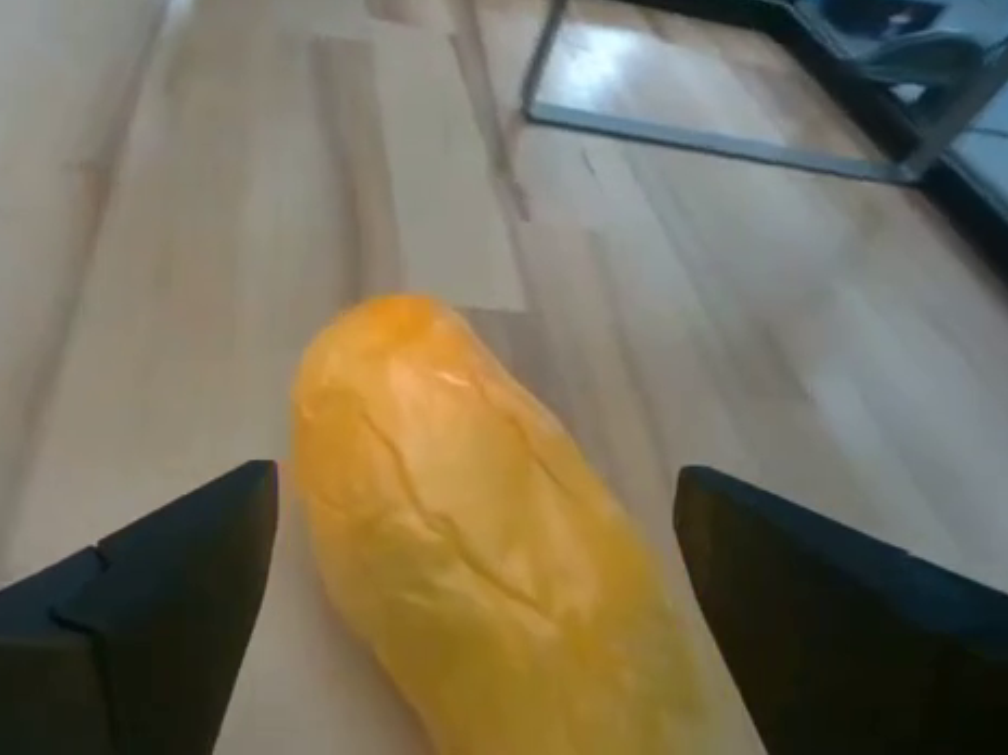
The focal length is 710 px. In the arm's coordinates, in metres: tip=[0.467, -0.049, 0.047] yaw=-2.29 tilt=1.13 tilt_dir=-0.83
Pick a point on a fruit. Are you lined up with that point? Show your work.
Fruit: pixel (473, 560)
Going straight down, the gripper lands at: (469, 528)
Offset right in the picture ≈ 0.000 m
Offset up in the picture ≈ -0.005 m
Picture right, in the arm's axes = (cos(yaw), sin(yaw)) = (cos(-2.29), sin(-2.29)) = (-0.659, -0.752)
Picture up, in the arm's axes = (-sin(yaw), cos(yaw)) = (0.752, -0.659)
Move = offset right × picture right + offset up × picture up = 0.000 × (-0.659, -0.752) + (-0.005) × (0.752, -0.659) = (-0.004, 0.003) m
New position = tip + move = (0.467, -0.049) + (-0.004, 0.003) = (0.463, -0.046) m
Length of the move = √((-0.004)² + 0.003²) = 0.005 m
Lined up (within 0.02 m)? 0.005 < 0.02, so yes
